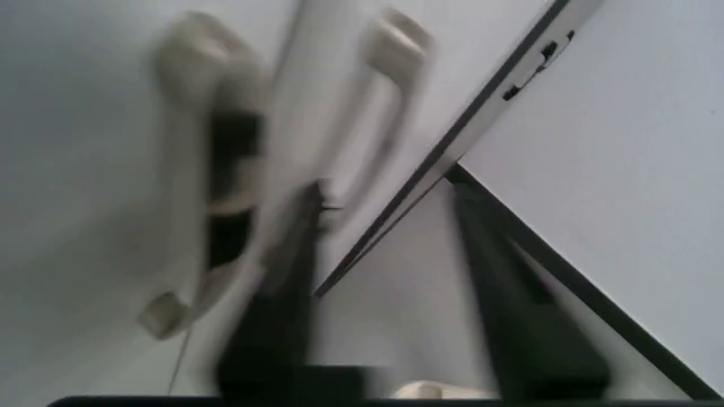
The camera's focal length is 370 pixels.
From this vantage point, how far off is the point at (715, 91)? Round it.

Somewhere near 24 inches.

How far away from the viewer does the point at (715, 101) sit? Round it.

Maybe 24 inches.

